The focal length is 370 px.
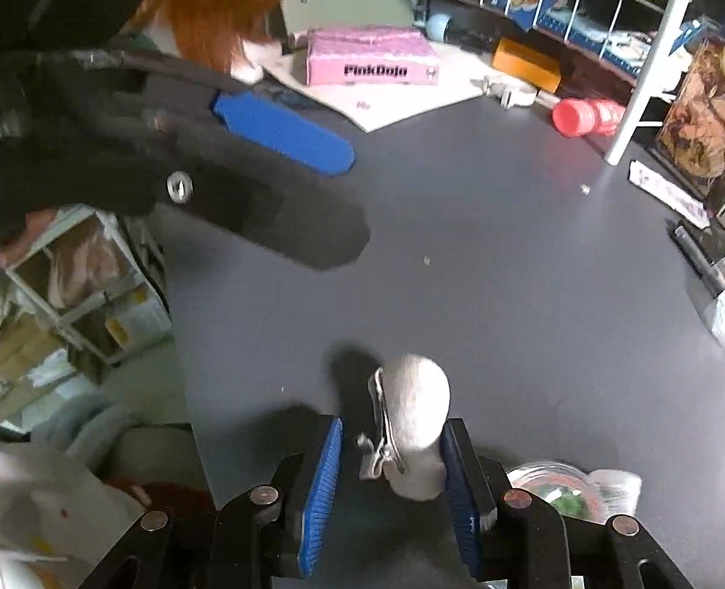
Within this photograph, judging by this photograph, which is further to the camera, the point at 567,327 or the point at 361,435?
the point at 567,327

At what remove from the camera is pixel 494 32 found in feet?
1.070

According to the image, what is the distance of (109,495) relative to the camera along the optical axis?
248 millimetres

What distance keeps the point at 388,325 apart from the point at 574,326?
8.8 cm

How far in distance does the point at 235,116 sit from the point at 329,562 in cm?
16.8

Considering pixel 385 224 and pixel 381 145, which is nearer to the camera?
pixel 385 224

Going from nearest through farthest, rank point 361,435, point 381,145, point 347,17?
point 361,435 → point 381,145 → point 347,17

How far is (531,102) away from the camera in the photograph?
278 millimetres

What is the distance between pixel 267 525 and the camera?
6.6cm

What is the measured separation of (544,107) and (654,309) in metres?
0.224

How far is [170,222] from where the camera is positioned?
0.197 m

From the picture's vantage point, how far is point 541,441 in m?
0.123

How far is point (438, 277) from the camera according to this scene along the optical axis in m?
0.168

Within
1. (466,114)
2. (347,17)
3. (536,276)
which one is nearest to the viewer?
(536,276)

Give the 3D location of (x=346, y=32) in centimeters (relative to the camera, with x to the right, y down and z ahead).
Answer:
(-1.8, -24.4, 28.0)

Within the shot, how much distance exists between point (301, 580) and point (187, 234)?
0.580 ft

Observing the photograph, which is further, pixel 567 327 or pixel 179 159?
pixel 567 327

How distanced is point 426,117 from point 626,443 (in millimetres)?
250

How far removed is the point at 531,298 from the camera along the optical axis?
16.1 centimetres

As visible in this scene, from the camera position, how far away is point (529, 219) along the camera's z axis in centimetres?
19.2

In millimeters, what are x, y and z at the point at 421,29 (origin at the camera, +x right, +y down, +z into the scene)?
(66, -338, 373)

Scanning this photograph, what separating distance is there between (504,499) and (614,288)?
0.150m

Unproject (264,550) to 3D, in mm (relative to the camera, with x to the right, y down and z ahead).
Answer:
(-21, 51, 60)
